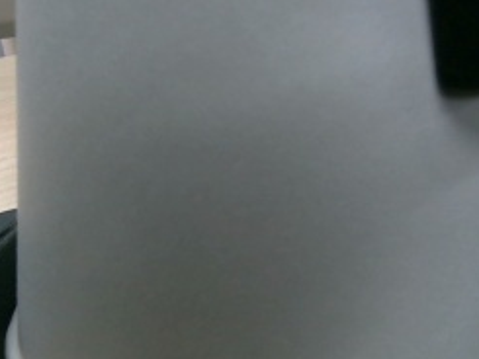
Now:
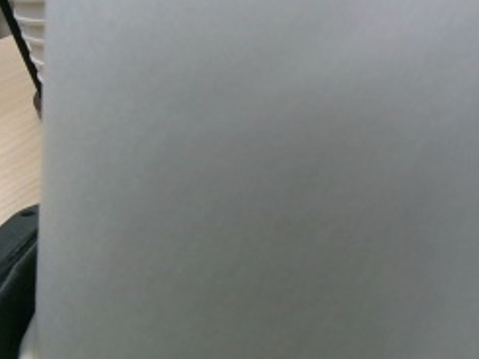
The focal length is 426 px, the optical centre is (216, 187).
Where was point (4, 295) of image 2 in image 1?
on the gripper
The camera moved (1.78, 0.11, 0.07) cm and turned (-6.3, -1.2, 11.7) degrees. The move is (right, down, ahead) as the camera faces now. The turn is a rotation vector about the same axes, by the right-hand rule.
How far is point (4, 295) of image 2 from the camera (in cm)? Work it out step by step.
Same point in image 1: it moves with the camera, so can't triangulate
Depth: about 6.7 cm
